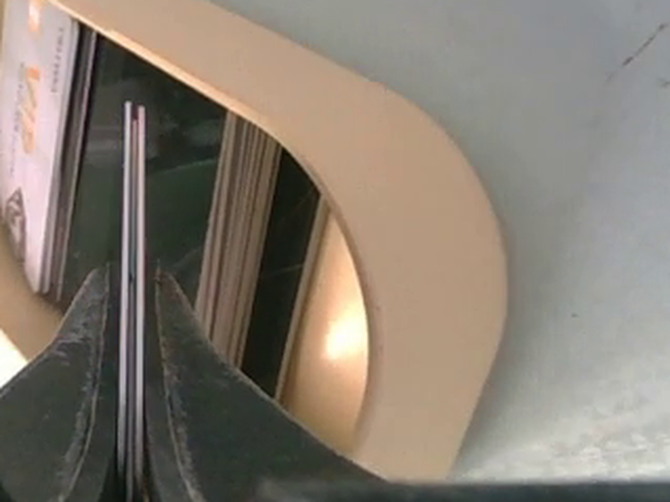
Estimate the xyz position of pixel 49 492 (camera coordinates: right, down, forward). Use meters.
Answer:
(-0.021, 0.018, 0.065)

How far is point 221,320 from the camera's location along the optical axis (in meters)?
0.206

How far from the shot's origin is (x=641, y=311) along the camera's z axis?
6.42 inches

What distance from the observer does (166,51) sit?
166mm

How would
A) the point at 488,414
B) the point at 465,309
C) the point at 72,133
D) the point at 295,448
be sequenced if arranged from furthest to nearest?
1. the point at 72,133
2. the point at 488,414
3. the point at 465,309
4. the point at 295,448

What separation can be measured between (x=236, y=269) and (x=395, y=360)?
64 millimetres

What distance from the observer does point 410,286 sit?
14.8cm

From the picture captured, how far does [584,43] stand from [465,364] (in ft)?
0.188

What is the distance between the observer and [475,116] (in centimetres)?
17.5

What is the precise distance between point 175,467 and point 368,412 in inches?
3.02

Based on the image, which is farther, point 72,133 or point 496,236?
point 72,133

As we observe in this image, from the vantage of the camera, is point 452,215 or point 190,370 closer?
point 190,370

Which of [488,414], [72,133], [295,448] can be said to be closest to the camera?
[295,448]

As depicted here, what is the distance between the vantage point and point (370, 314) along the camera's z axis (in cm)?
14.3

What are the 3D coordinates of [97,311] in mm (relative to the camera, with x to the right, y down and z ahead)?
(-31, 8, 117)

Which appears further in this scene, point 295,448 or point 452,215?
point 452,215

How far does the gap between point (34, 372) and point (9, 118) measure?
17.7cm

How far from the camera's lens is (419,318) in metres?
0.150

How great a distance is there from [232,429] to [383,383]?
0.064m

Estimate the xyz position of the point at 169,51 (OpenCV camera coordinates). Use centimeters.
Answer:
(-3.1, -3.8, 16.7)

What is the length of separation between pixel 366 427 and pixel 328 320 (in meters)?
0.059

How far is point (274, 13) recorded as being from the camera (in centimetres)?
20.4

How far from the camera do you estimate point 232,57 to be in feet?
0.560
